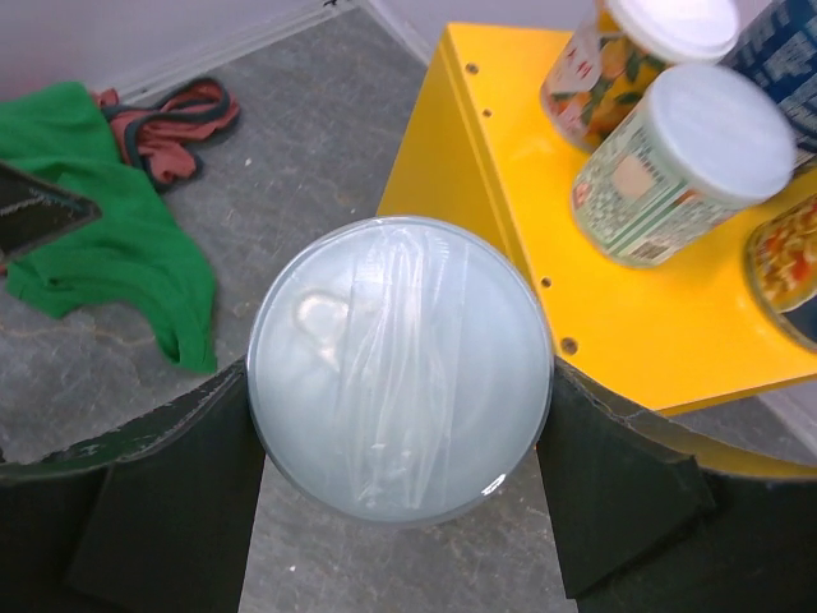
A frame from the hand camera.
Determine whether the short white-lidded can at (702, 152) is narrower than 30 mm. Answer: no
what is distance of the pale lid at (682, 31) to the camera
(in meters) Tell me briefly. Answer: The pale lid at (682, 31) sits 0.22 m from the camera.
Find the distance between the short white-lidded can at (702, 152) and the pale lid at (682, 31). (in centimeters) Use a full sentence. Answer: The straight-line distance between the short white-lidded can at (702, 152) and the pale lid at (682, 31) is 6 cm.
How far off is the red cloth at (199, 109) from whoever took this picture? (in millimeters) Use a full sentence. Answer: The range from the camera to the red cloth at (199, 109) is 594 mm.
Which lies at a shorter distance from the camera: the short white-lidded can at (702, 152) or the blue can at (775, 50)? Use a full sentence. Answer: Looking at the short white-lidded can at (702, 152) and the blue can at (775, 50), what sits nearer the lens is the short white-lidded can.
